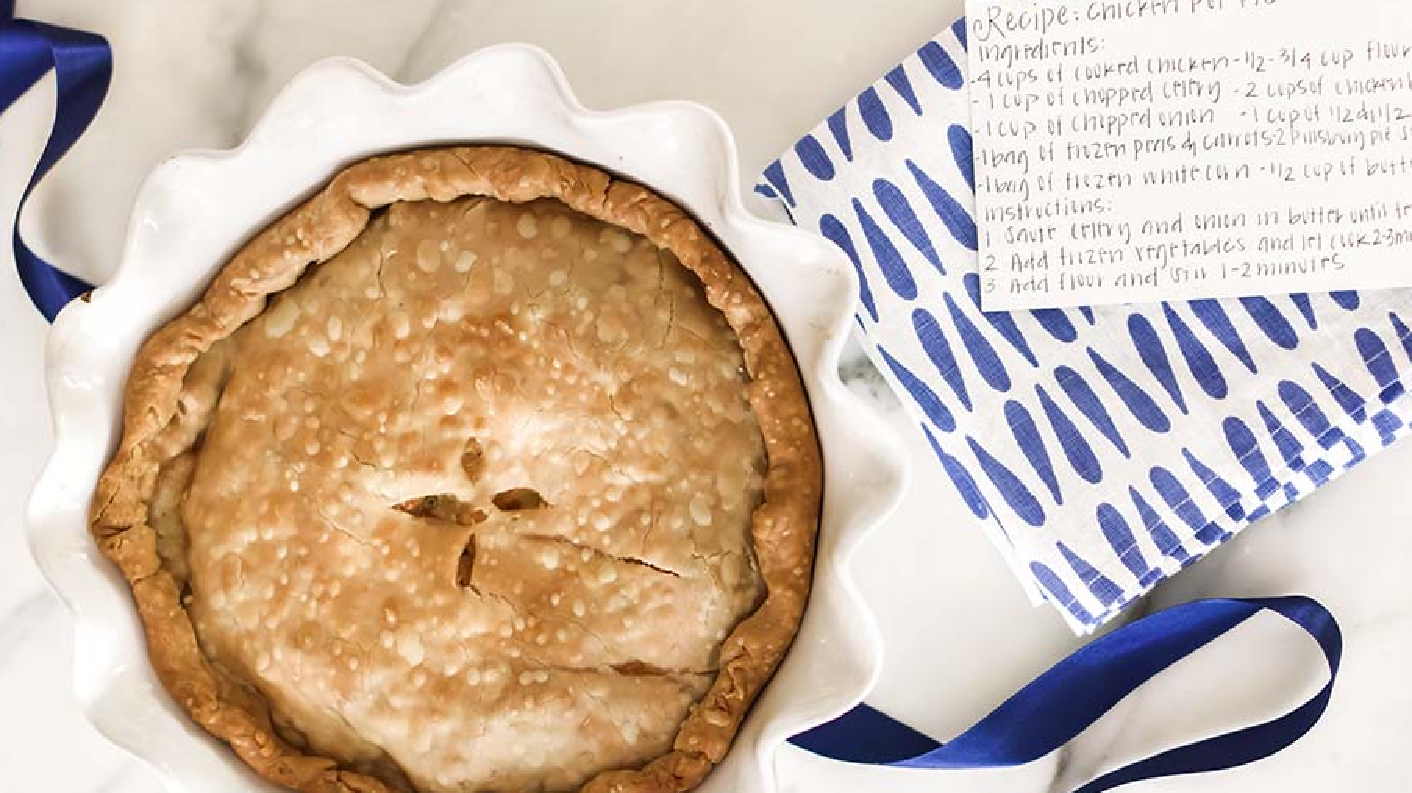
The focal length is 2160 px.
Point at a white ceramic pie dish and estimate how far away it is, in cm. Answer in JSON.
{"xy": [181, 269], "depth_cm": 66.9}
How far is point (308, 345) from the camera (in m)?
0.67
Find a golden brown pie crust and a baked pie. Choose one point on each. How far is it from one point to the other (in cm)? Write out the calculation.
Golden brown pie crust: pixel (175, 440), depth ≈ 67.6 cm
Baked pie: pixel (469, 498), depth ≈ 66.6 cm
Difference in the image plane ≈ 9.5 cm
Depth difference = 67.6 - 66.6 = 1.0 cm
Total distance = √(difference in the image plane² + depth difference²) = √(9.5² + 1.0²) = 9.6 cm
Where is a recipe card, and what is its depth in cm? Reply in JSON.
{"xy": [1212, 141], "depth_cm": 71.6}
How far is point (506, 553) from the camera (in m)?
0.67
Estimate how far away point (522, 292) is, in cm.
66.2
